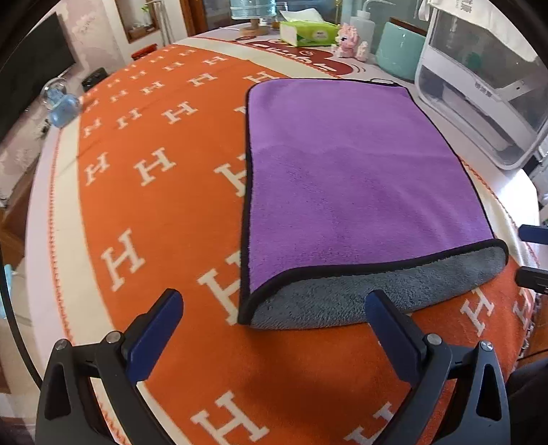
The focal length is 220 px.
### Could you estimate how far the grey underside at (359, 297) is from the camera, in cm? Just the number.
14.0

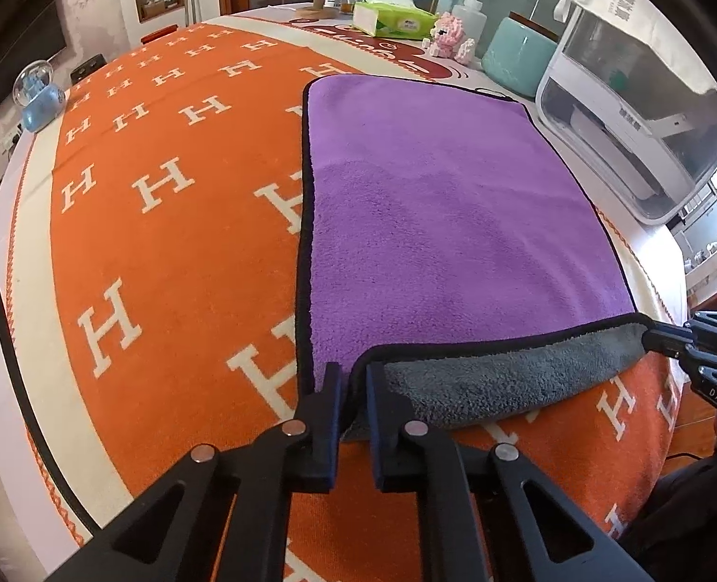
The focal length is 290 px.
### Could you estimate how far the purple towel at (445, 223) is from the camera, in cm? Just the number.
17.9

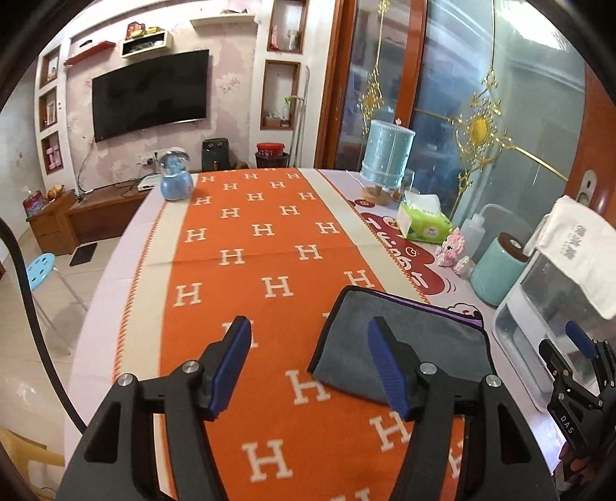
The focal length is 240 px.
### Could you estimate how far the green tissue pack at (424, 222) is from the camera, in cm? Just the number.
53.2

